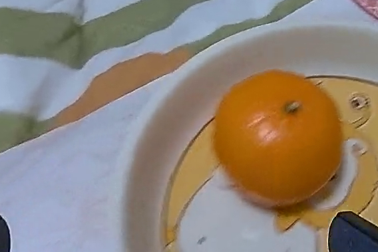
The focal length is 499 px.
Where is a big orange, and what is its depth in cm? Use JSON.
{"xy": [277, 136], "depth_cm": 19.6}
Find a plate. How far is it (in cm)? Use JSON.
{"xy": [148, 148], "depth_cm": 22.4}
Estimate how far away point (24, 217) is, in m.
0.244
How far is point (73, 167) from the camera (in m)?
0.262
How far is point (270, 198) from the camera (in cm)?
20.8
